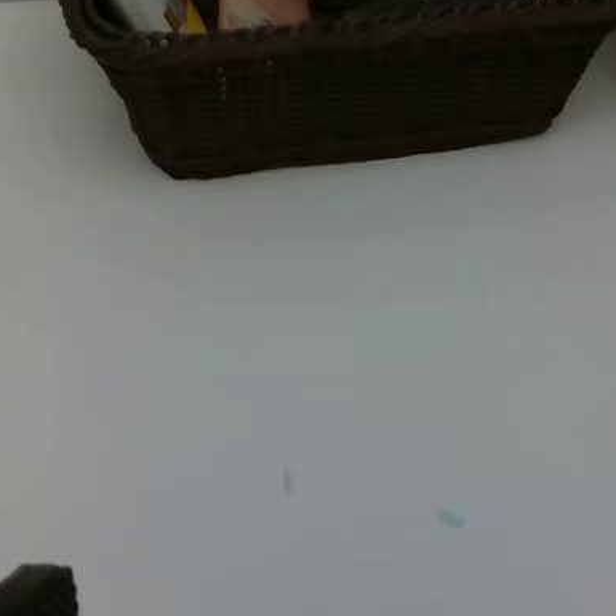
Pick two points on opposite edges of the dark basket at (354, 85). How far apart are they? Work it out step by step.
Real span: about 20.0 cm
Edge pixels: (104, 72), (584, 72)
Span in pixels = 584 - 104 = 480 px
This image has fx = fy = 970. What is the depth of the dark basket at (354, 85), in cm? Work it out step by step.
Distance = focal length * real span / span in pixels = 970 * 20.0 / 480 = 40.4 cm
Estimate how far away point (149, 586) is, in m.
0.307
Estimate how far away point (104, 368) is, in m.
0.362
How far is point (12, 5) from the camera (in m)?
0.513
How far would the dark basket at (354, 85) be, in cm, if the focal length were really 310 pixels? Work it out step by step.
Distance = focal length * real span / span in pixels = 310 * 20.0 / 480 = 12.9 cm
